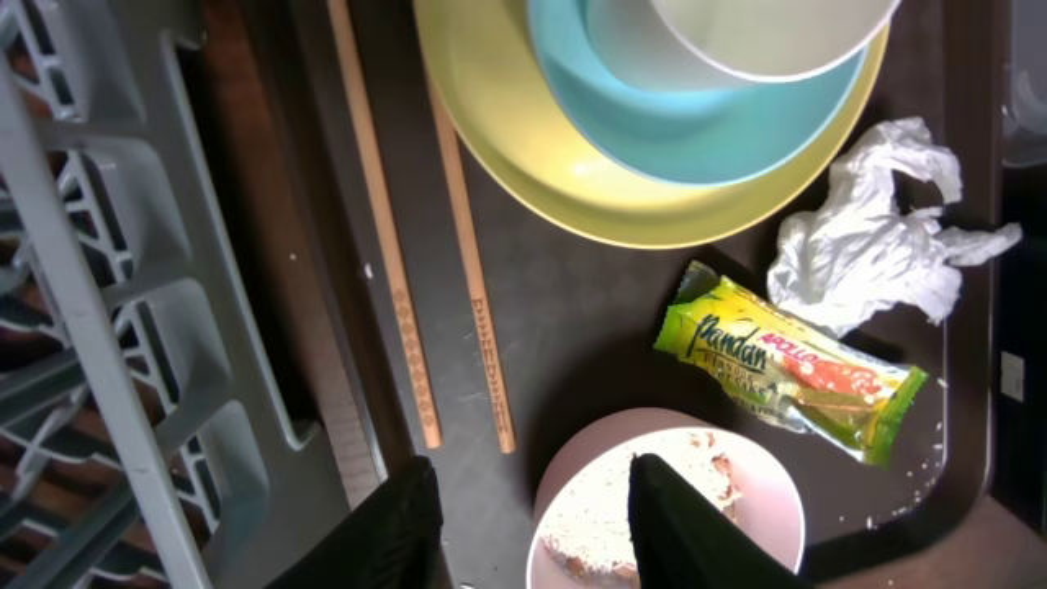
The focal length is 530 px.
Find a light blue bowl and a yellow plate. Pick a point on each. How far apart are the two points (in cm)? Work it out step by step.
Light blue bowl: at (710, 138), depth ≈ 20.9 cm
Yellow plate: at (624, 210), depth ≈ 22.4 cm
Difference across the image ≈ 4.1 cm
Depth difference = 22.4 - 20.9 = 1.5 cm
Straight-line distance = √(difference across the image² + depth difference²) = √(4.1² + 1.5²) = 4.4 cm
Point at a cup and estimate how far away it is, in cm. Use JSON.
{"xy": [678, 46], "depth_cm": 13.5}
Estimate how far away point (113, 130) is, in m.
0.138
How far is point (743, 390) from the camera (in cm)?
24.3
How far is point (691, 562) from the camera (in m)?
0.062
